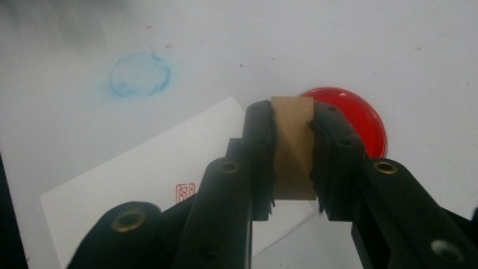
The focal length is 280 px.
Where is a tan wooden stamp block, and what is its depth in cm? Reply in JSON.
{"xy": [292, 149], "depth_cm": 9.5}
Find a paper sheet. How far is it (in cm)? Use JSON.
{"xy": [152, 174], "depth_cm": 19.1}
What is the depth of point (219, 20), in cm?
26.0
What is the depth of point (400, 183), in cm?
6.5
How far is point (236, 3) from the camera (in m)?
0.27
